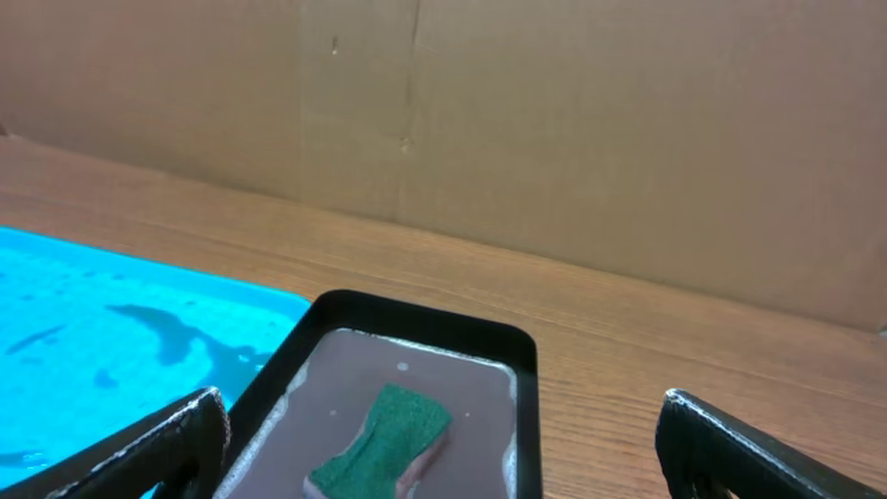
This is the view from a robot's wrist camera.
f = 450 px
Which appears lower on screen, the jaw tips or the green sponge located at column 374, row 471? the green sponge located at column 374, row 471
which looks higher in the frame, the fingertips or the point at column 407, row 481 the fingertips
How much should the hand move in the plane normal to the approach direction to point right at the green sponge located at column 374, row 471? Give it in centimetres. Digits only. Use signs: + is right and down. [-3.8, 15.3]
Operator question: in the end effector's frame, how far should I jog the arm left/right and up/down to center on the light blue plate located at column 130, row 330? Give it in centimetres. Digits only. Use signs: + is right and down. [-25.4, 14.2]
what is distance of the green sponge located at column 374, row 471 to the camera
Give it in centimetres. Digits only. 25.7
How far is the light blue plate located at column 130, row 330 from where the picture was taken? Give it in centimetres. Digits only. 36.5
